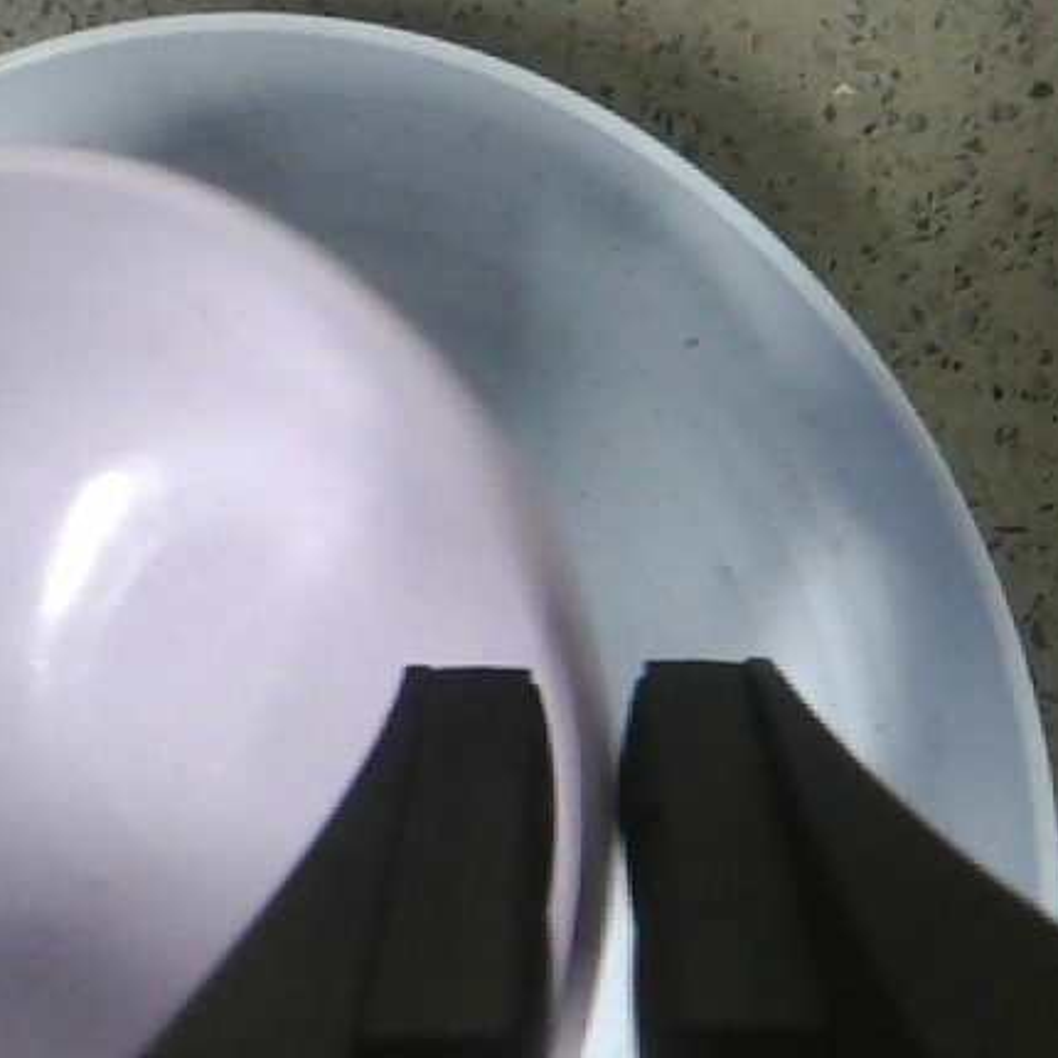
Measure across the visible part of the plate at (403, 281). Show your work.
True size: about 15.7 cm
Edges: (42, 44), (1031, 693)
Apparent size = sqrt((1031 - 42)^2 + (693 - 44)^2) = 1183 px
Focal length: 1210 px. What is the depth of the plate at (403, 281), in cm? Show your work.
Depth = focal length * true size / apparent size = 1210 * 15.7 / 1183 = 16.1 cm
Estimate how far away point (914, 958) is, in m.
0.069
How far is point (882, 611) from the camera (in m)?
0.155
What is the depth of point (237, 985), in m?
0.070
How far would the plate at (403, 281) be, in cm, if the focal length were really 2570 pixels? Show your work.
Depth = focal length * true size / apparent size = 2570 * 15.7 / 1183 = 34.1 cm
